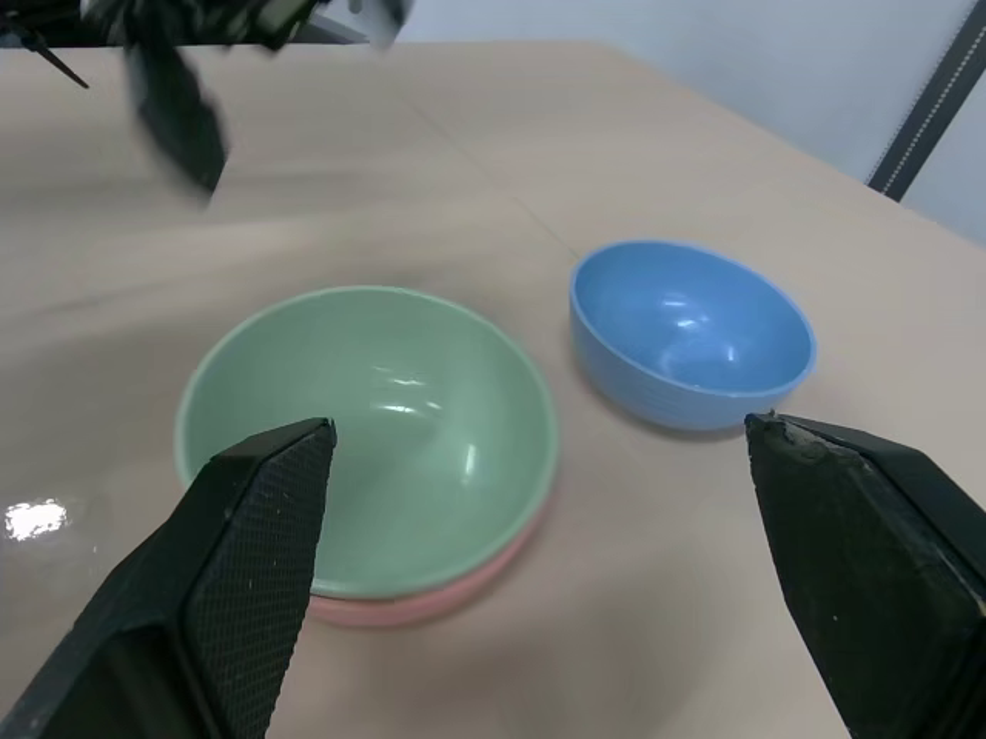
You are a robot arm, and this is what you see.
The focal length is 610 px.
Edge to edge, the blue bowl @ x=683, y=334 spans 12 cm.
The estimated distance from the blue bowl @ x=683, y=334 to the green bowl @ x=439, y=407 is 17 cm.
